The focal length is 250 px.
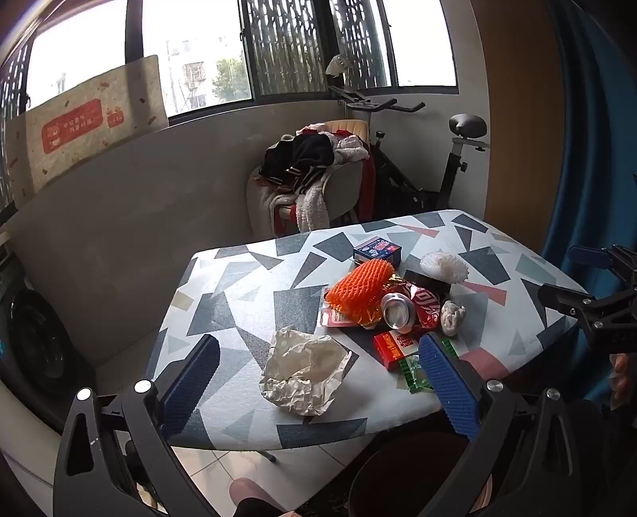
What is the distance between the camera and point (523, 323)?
1.067ft

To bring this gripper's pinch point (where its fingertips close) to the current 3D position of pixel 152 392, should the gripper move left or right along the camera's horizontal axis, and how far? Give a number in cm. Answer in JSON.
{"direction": "left", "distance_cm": 5.6}

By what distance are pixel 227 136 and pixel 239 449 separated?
1347mm

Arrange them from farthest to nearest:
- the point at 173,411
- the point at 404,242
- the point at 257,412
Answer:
1. the point at 404,242
2. the point at 257,412
3. the point at 173,411

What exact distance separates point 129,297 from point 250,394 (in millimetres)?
1164

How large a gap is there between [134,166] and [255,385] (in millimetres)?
1137

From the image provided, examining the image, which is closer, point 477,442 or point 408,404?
point 477,442

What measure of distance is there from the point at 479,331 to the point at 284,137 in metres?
1.271

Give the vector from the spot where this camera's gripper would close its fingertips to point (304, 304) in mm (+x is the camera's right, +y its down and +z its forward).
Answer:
(-24, 43, 352)

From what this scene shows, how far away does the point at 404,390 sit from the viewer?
0.968ft

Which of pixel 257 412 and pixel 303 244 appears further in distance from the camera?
pixel 303 244

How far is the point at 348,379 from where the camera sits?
326mm

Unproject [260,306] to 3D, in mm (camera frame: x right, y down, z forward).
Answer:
(-116, 85, 493)

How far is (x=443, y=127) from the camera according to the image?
1.151 meters

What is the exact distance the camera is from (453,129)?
94.1 cm

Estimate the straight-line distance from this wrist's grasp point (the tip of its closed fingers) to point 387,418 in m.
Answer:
0.236

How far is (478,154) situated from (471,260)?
967 mm

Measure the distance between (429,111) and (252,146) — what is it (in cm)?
109.5

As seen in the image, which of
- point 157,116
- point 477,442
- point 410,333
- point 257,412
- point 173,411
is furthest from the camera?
point 157,116

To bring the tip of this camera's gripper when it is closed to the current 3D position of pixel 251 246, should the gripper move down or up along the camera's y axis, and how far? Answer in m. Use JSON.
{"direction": "up", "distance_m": 0.090}

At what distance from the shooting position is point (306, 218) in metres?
1.026

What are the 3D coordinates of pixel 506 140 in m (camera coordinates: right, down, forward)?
(0.649, -0.424, 0.567)

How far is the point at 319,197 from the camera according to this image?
99.1cm

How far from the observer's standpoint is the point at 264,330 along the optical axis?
0.433 metres

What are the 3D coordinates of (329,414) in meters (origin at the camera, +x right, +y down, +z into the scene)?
(0.016, 0.200, 0.284)

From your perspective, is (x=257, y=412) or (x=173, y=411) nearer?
(x=173, y=411)

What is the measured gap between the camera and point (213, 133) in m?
1.075
